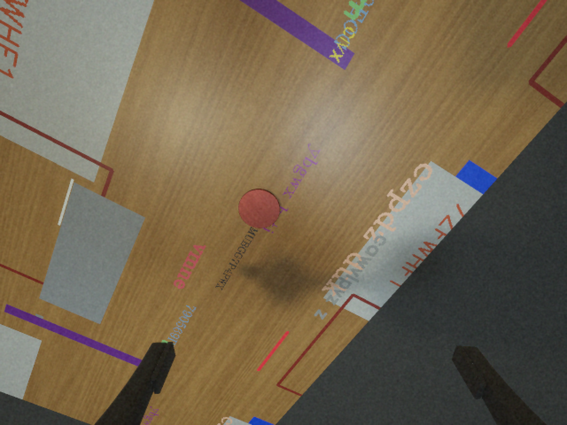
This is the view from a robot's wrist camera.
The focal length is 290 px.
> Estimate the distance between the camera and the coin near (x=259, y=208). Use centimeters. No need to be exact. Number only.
16
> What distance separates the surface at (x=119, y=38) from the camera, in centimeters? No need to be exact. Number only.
13
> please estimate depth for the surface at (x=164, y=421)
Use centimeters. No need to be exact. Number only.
23
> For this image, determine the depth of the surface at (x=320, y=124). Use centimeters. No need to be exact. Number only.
14
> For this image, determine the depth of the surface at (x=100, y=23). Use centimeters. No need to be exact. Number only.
13
